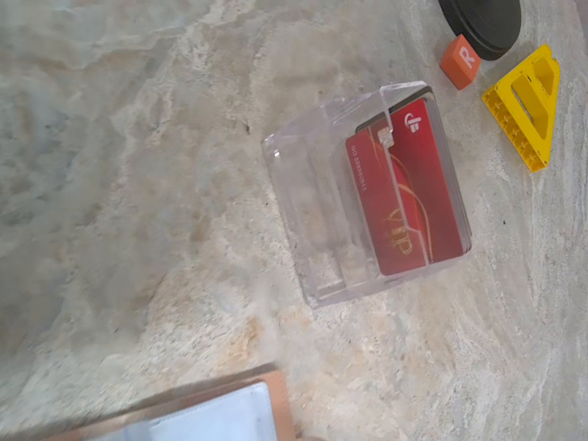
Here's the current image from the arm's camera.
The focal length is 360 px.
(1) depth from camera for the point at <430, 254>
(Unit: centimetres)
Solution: ~20.8 centimetres
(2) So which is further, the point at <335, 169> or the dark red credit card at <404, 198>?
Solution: the point at <335, 169>
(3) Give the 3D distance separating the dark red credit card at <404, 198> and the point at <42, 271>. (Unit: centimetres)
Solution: ~18.8 centimetres
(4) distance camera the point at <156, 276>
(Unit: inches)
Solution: ~7.5 inches
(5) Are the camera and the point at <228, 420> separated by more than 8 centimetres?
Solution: yes
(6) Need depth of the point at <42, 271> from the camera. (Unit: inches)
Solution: ~6.7 inches
